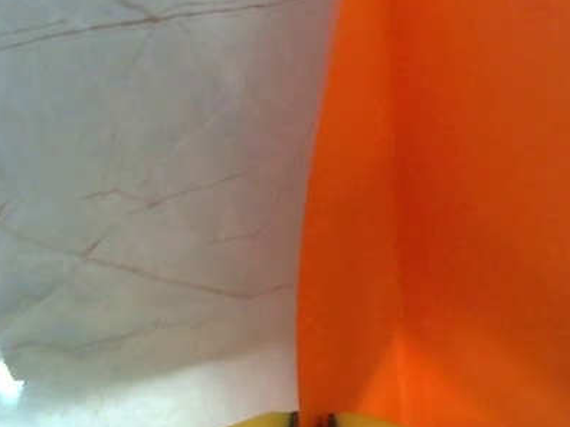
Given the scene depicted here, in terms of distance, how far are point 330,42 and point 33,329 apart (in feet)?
0.23

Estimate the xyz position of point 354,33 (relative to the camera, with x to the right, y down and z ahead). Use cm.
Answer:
(1.2, -3.0, 9.5)

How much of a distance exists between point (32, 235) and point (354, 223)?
54mm

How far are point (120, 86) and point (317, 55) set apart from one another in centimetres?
3.3

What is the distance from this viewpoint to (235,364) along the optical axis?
0.11 m

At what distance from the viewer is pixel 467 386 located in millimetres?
113

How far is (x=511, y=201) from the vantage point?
0.328 feet

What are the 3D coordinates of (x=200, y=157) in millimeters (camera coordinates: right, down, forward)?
(-14, -9, 96)

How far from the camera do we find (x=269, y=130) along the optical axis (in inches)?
3.85

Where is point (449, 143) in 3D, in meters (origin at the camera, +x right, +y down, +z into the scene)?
(0.029, -0.012, 0.098)

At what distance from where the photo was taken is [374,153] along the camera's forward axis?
10.0cm

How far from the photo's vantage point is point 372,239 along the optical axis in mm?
104

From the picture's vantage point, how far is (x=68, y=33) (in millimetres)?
85

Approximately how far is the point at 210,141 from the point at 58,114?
0.078 ft

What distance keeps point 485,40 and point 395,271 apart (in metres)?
0.04

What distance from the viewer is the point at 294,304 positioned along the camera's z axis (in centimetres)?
11.0

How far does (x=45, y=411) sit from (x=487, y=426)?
8.7 cm

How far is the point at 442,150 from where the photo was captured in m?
0.10
